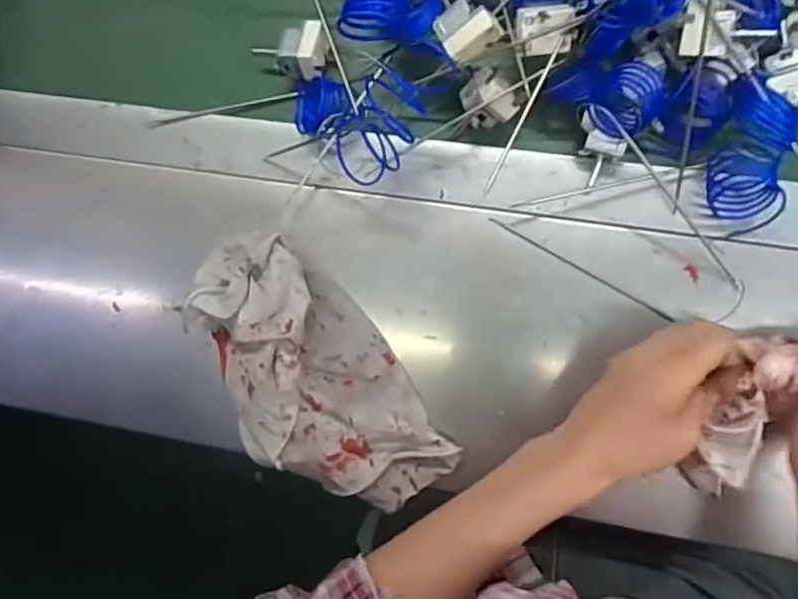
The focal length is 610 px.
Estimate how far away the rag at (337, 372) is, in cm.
45.6
